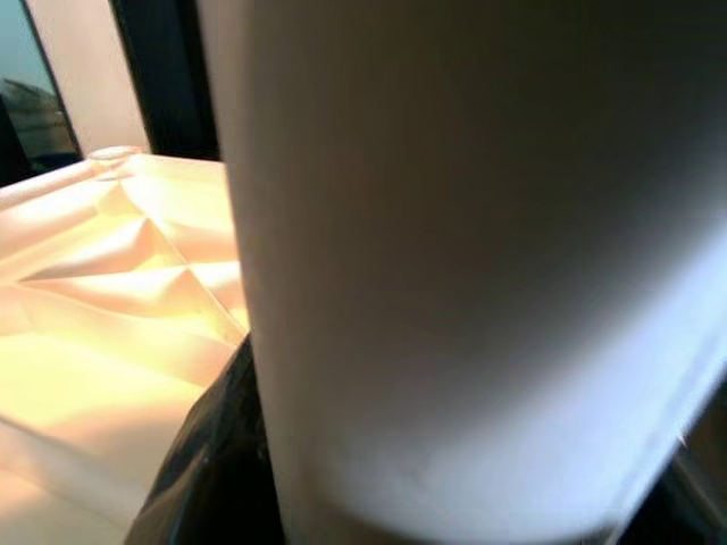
Operator: From the camera, how far is the spot at pixel <692, 127>? I need it in millimetres. No need to be exact. Answer in a sentence.
Robot: The estimated depth of the spot at pixel <692, 127> from the camera is 43 mm.
Operator: Pick the nearer of the spot at pixel <628, 26> and the spot at pixel <289, 484>. Answer in a sentence.
Robot: Of the spot at pixel <628, 26> and the spot at pixel <289, 484>, the one in front from the camera's view is the spot at pixel <628, 26>.
Operator: So how far away from us is the spot at pixel <556, 191> in this picture? I need it in millimetres. No need to be exact. Answer in a sentence.
Robot: The estimated depth of the spot at pixel <556, 191> from the camera is 45 mm.
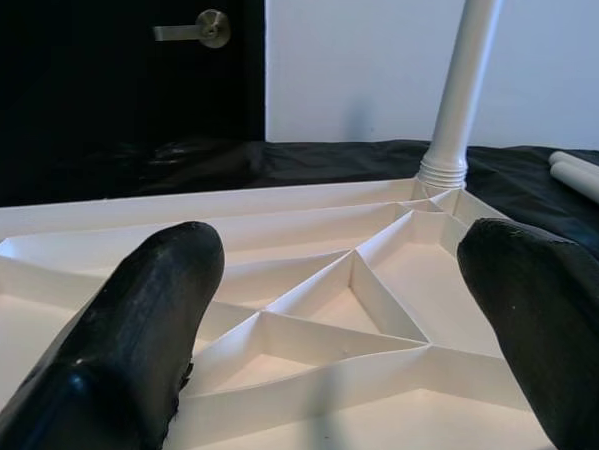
Operator: From the camera, how far is the spot at pixel <378, 302>? I need it in millimetres. No need to be exact. Answer in a sentence.
Robot: The estimated depth of the spot at pixel <378, 302> from the camera is 265 mm.
Operator: Pick the nearer of the spot at pixel <566, 272> and the spot at pixel <573, 219>. Answer in a sentence.
Robot: Of the spot at pixel <566, 272> and the spot at pixel <573, 219>, the one in front from the camera's view is the spot at pixel <566, 272>.
Operator: So how far away from us is the spot at pixel <503, 273> in this picture? I need it in millimetres. No need to be exact. Answer in a sentence.
Robot: The estimated depth of the spot at pixel <503, 273> from the camera is 83 mm.
